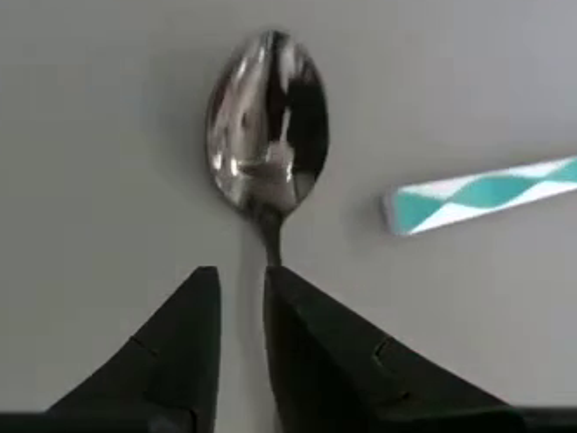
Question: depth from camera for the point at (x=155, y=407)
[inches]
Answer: 2 in

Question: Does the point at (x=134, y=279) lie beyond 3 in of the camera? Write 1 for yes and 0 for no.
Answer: 1

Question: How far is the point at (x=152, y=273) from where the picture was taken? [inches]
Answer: 6 in

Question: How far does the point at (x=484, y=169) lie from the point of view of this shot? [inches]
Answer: 8 in

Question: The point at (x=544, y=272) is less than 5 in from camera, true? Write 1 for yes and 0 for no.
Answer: 0

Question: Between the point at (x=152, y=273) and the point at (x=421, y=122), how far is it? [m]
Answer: 0.10 m

